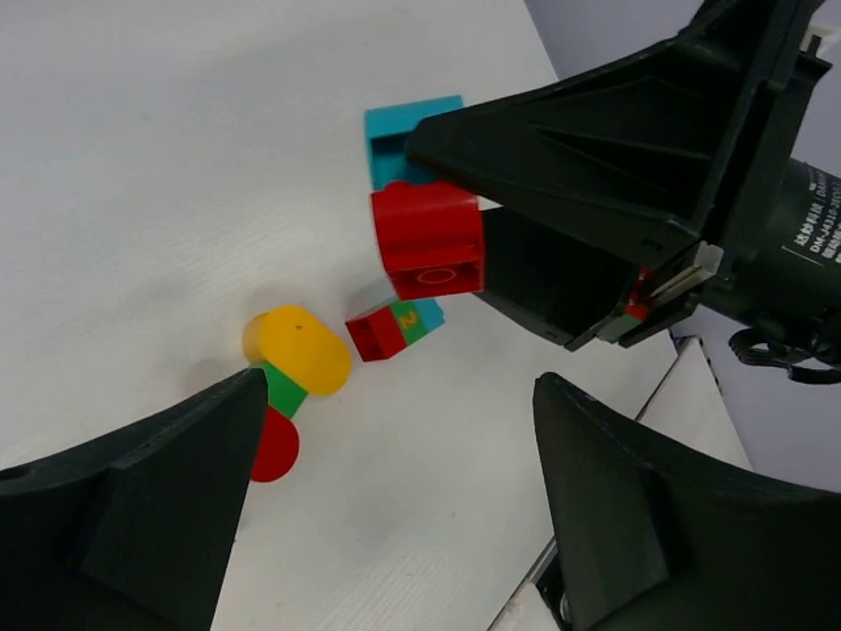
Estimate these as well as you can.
<question>Hey, is the green brick at 404,312 within 20 inches of your fingertips right now?</question>
<answer>Yes</answer>
